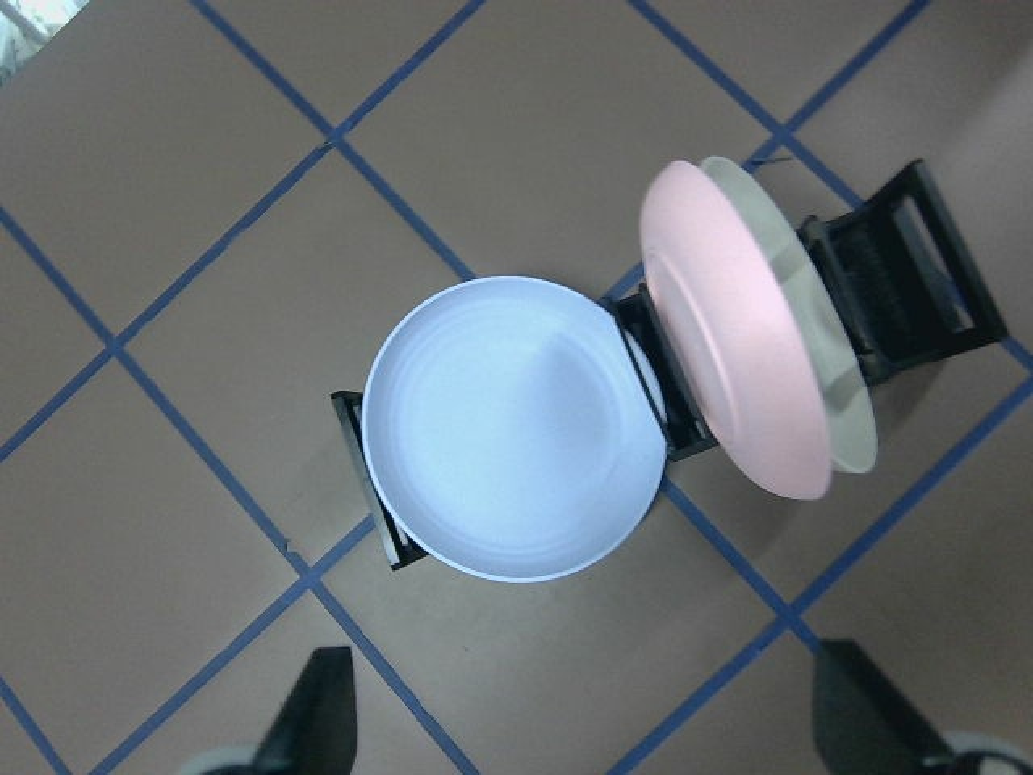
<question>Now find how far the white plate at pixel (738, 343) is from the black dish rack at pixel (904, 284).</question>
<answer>21.7 cm.</answer>
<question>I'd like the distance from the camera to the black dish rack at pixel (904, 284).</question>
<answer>48.1 cm.</answer>
